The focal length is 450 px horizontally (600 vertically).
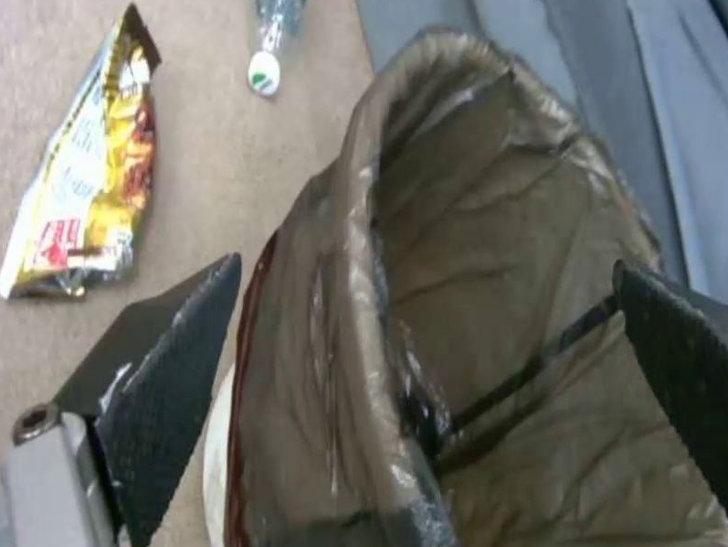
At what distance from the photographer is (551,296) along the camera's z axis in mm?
286

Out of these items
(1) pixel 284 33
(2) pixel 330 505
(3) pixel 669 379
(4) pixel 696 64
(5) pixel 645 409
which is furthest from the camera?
(1) pixel 284 33

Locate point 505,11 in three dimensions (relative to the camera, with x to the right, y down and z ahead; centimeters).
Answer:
(12.4, -17.1, 38.4)

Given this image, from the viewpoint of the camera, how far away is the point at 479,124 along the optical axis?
0.232 metres

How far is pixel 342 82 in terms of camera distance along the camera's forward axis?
1.825 ft

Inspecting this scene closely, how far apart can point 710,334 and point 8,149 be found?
39.6cm

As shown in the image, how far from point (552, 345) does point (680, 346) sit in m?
0.207

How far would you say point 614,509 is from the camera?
0.257 m

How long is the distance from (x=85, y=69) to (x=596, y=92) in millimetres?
404

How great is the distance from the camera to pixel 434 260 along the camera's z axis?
297mm

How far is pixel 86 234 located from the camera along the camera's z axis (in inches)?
11.96

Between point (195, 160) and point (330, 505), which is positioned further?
point (195, 160)

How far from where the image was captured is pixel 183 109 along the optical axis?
0.409 meters

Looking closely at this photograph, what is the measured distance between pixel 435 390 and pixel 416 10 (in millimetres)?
321

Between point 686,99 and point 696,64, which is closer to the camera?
point 686,99

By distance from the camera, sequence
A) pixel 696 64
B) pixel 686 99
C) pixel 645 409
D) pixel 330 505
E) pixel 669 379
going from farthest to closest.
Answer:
pixel 696 64, pixel 686 99, pixel 645 409, pixel 330 505, pixel 669 379

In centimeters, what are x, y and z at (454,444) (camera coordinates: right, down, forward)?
(6.7, 9.4, 33.0)

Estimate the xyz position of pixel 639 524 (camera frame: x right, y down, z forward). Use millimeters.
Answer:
(155, 105, 247)

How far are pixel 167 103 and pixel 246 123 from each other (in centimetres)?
7.4

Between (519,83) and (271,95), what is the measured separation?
0.321 m

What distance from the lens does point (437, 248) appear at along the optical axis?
0.293 m

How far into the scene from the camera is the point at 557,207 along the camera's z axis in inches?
10.26

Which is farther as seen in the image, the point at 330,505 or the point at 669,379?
the point at 330,505
